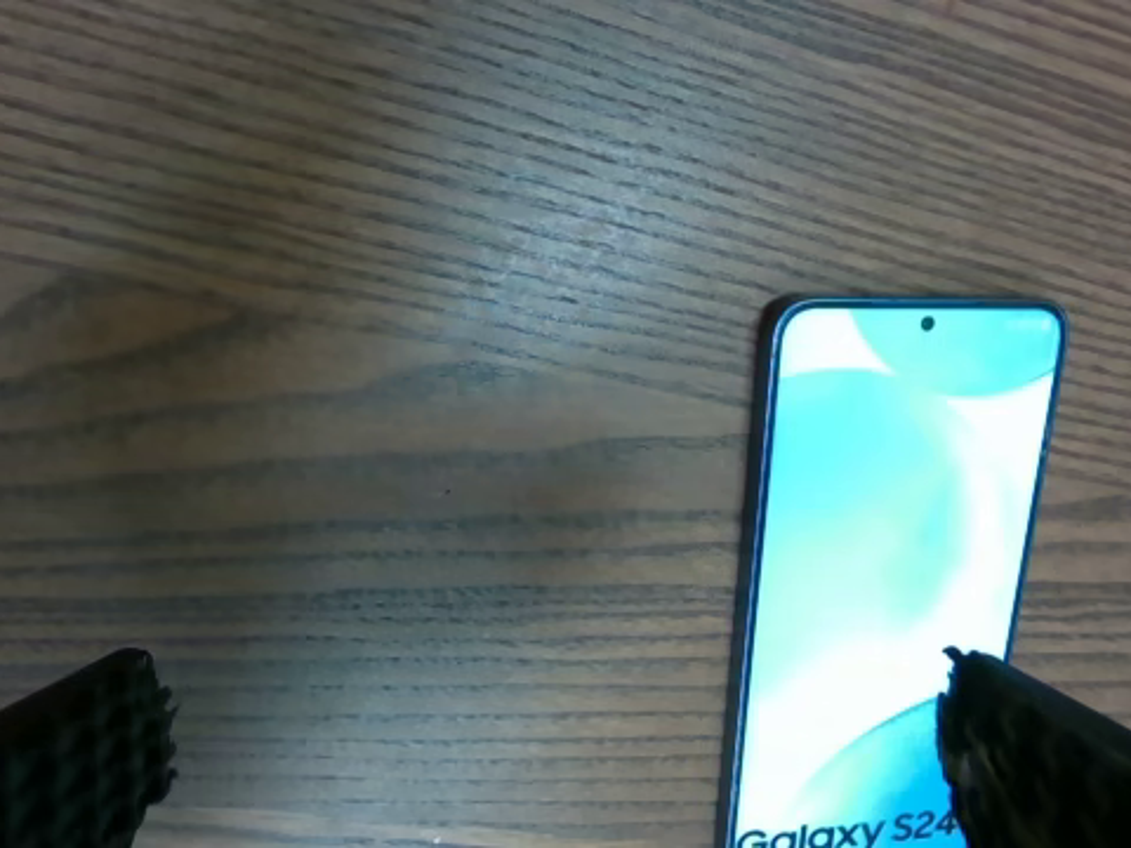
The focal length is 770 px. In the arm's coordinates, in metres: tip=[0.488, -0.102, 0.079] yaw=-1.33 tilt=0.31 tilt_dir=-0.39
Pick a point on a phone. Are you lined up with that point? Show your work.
Phone: at (905, 385)
Going straight down, the gripper lands at: (463, 499)
Error right in the picture ~ 0.100 m
Error up in the picture ~ 0.027 m
Picture right, in the arm's axes = (cos(yaw), sin(yaw)) = (cos(-1.33), sin(-1.33)) = (0.238, -0.971)
Picture up, in the arm's axes = (-sin(yaw), cos(yaw)) = (0.971, 0.238)
Move = error right * picture right + error up * picture up = 0.100 * (0.238, -0.971) + 0.027 * (0.971, 0.238) = (0.050, -0.091) m
Target = tip + move = (0.488, -0.102) + (0.050, -0.091) = (0.538, -0.193) m
Length of the move = sqrt(0.050**2 + (-0.091)**2) = 0.104 m
Lined up (within 0.02 m)? 0.104 >= 0.02, so no
